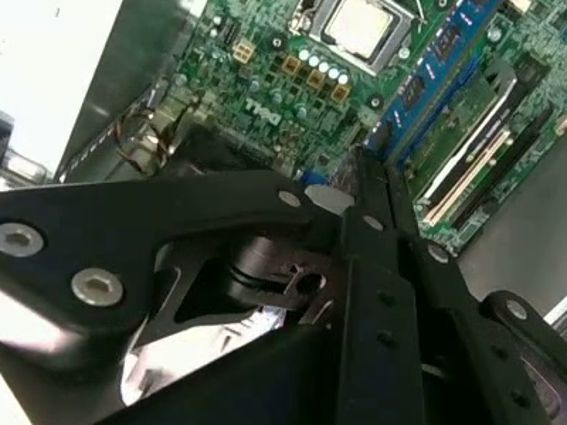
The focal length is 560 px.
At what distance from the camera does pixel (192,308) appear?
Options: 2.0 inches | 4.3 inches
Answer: 4.3 inches
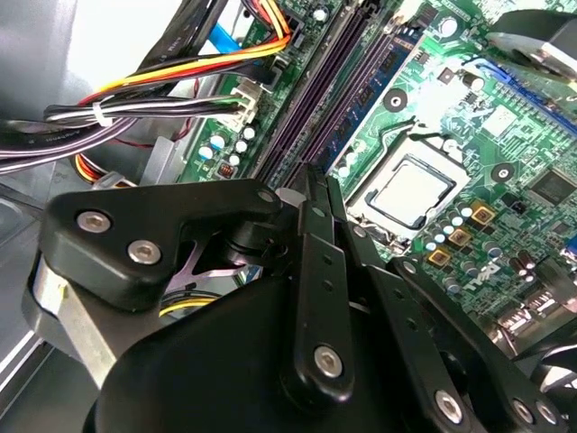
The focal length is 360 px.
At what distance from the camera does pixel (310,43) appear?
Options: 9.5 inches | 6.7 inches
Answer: 6.7 inches
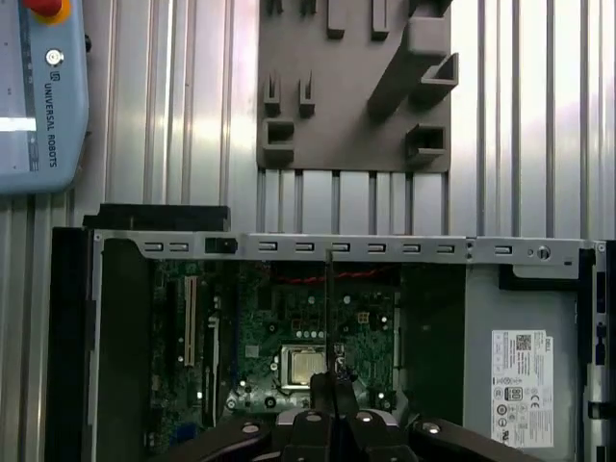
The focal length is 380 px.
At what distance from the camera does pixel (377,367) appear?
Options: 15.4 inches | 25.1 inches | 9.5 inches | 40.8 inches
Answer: 15.4 inches
